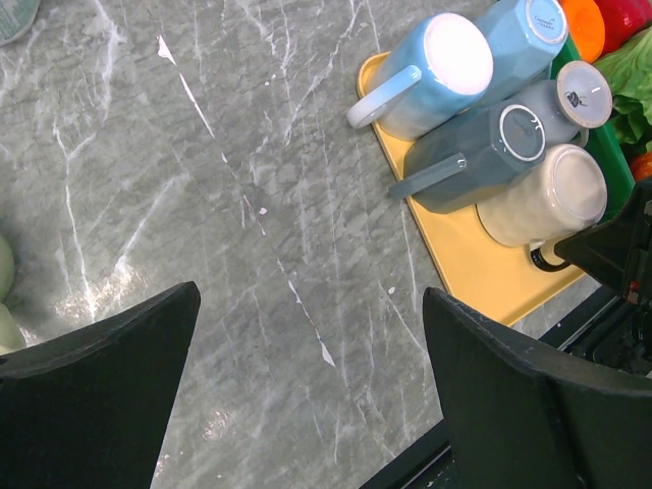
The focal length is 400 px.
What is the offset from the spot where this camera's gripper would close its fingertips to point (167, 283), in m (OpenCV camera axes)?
(-0.120, 0.012, 0.169)

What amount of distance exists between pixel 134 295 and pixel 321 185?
18.5 cm

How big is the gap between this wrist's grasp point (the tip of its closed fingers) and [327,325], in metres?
0.215

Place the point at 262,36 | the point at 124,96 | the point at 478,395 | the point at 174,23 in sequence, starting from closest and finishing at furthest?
the point at 478,395 → the point at 124,96 → the point at 174,23 → the point at 262,36

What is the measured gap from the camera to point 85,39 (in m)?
0.322

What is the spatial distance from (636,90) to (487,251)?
0.731 feet

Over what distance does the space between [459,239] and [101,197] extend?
0.334 m

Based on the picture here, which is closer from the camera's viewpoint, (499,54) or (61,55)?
(61,55)

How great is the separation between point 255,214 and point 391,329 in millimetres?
166

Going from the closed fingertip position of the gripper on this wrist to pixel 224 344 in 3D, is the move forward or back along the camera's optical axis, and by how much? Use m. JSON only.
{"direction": "forward", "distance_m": 0.177}

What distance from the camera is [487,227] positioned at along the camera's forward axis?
423 mm

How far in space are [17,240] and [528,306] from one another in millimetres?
471

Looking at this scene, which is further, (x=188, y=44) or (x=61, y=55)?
(x=188, y=44)

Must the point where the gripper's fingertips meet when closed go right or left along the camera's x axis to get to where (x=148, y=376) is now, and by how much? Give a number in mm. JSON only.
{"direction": "left", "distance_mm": 43}

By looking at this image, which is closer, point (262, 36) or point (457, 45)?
point (457, 45)

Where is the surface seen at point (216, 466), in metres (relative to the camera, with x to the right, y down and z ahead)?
(-0.085, 0.173, 0.312)

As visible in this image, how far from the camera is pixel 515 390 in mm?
76

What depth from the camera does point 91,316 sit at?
11.70 inches

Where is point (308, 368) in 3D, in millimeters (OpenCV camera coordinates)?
(-14, 105, 347)

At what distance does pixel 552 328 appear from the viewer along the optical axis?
0.446 m

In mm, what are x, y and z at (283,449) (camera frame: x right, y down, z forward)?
(-34, 169, 331)

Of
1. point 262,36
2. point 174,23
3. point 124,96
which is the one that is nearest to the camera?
point 124,96

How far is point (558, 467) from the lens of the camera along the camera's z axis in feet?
0.216

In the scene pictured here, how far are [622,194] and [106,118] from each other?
0.521m

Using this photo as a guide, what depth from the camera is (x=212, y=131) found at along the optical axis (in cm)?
34.6

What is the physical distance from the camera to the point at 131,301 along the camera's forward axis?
0.308 meters

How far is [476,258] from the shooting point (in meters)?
0.418
